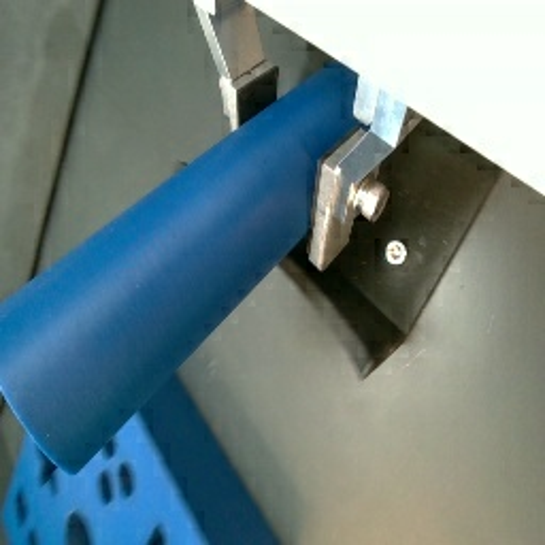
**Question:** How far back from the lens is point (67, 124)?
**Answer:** About 14.3 inches

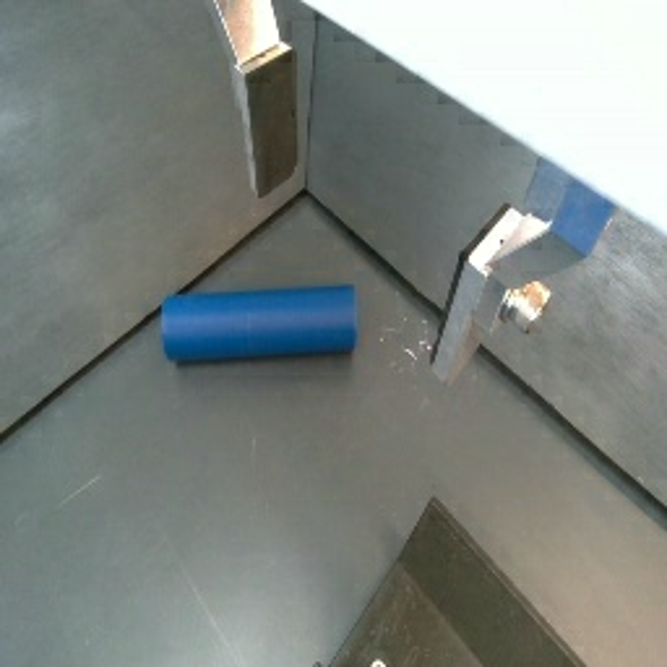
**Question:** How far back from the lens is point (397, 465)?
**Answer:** About 11.7 inches

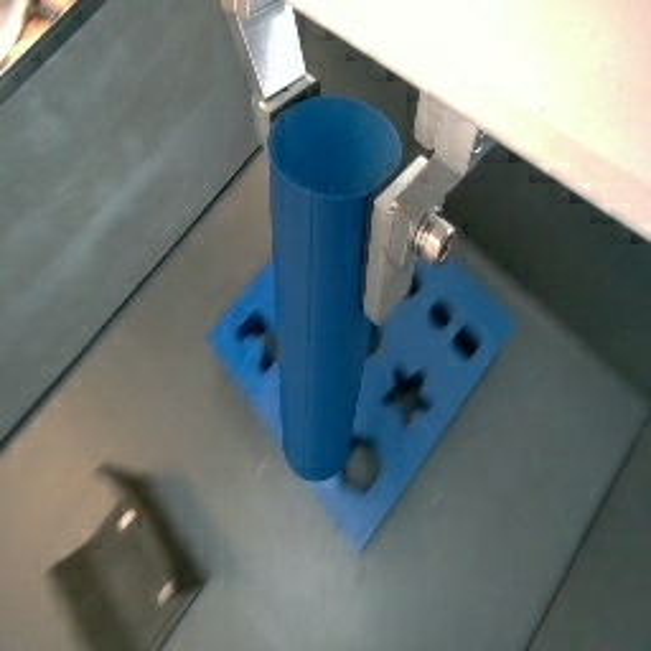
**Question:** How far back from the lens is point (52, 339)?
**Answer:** About 19.1 inches

